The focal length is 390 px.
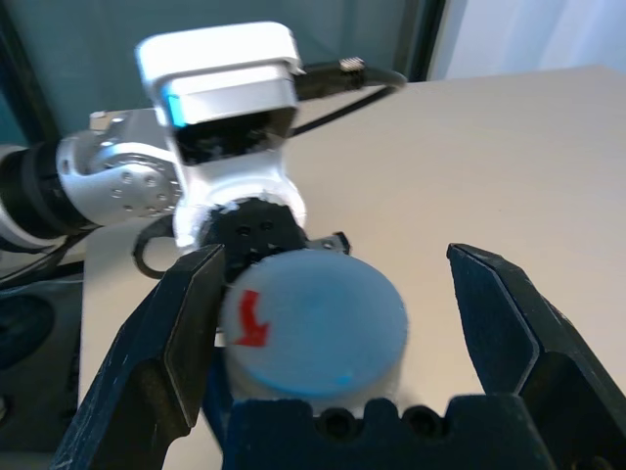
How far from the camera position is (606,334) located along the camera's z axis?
0.356m

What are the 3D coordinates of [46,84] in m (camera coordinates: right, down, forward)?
(-0.852, -0.488, 1.246)

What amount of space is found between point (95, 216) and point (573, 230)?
51.5 cm

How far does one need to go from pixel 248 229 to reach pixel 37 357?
1.196 metres

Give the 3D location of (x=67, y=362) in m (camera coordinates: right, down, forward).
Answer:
(-0.695, 0.371, 1.103)

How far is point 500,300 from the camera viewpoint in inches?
3.64

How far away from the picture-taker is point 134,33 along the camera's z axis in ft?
3.991

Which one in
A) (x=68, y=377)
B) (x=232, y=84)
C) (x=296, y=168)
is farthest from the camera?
(x=68, y=377)

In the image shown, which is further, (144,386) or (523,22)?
(523,22)

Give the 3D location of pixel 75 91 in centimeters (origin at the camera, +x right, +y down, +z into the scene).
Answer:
(-77.7, -47.8, 128.1)

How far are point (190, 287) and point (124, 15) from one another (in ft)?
4.552

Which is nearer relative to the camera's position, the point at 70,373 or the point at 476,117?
the point at 476,117

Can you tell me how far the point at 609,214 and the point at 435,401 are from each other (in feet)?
1.282

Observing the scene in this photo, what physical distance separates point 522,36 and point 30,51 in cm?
157.6

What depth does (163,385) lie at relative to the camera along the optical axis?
0.076 m

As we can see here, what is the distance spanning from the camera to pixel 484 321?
100mm

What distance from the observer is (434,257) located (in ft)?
1.385

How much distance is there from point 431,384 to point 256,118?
25.9 cm

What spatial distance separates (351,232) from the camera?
0.446m

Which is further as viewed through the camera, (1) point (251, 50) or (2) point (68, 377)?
(2) point (68, 377)

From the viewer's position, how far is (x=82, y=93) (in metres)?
1.291

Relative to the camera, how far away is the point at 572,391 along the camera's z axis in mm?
72

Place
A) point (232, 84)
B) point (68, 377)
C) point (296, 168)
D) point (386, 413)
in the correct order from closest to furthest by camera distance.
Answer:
point (386, 413) → point (232, 84) → point (296, 168) → point (68, 377)
